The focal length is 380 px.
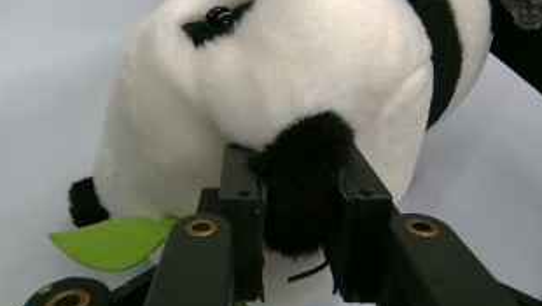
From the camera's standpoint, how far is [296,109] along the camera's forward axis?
0.089 metres

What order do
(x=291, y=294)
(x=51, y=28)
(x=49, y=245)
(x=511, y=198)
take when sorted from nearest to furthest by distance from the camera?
(x=291, y=294), (x=49, y=245), (x=51, y=28), (x=511, y=198)

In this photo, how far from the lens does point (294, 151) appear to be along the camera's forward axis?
8.9cm

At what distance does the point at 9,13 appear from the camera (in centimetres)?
21.9

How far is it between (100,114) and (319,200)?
6.33 inches

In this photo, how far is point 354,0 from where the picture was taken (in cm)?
11.4

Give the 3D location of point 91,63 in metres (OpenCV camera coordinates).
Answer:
(-0.108, -0.054, 0.223)

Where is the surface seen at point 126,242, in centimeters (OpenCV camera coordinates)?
(-4.9, 3.0, 12.7)

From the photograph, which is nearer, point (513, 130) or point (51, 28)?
point (51, 28)

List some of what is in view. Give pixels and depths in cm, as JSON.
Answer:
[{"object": "green leaf", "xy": [114, 242], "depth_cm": 12.7}]

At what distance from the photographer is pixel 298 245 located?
3.66 inches

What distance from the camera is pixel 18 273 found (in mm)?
148

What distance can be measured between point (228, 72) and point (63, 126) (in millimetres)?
132

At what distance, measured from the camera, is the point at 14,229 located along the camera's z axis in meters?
0.156

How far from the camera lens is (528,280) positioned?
0.270 meters

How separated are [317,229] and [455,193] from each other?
23.9 cm

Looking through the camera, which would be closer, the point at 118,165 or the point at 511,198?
the point at 118,165

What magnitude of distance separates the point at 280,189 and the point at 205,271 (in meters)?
0.032
